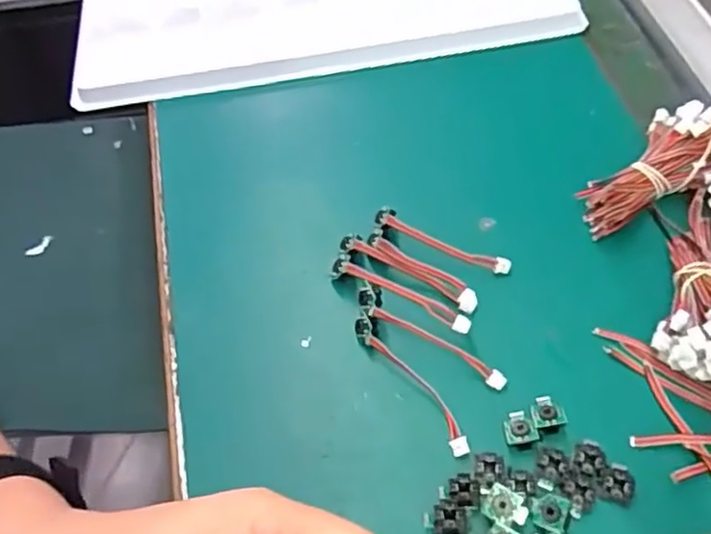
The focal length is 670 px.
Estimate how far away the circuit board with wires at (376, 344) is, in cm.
33.4
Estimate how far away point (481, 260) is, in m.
0.370
